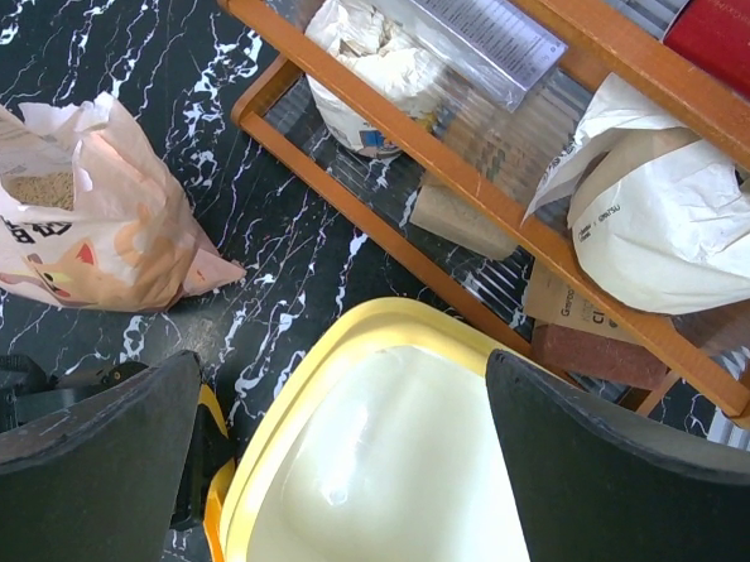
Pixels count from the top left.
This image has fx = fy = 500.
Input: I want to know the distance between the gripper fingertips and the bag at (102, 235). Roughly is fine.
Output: The bag at (102, 235) is 29 cm away.
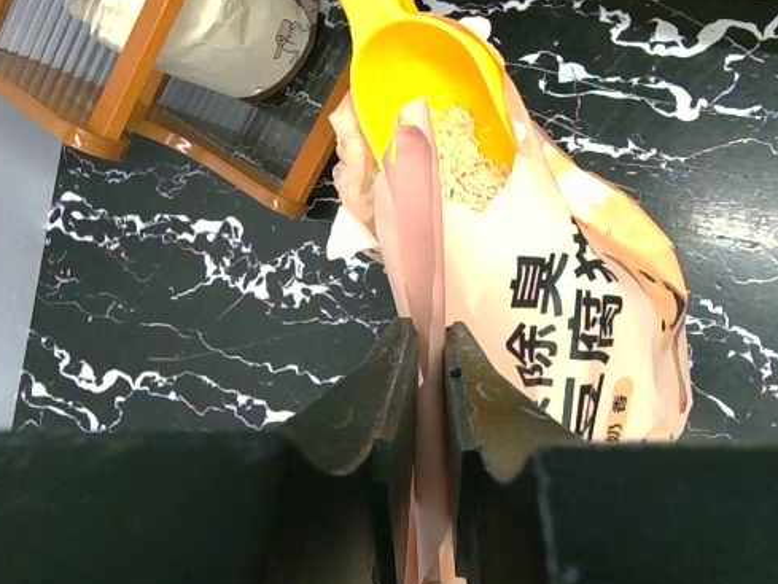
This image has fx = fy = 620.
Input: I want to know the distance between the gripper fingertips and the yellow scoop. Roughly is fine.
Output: The yellow scoop is 13 cm away.
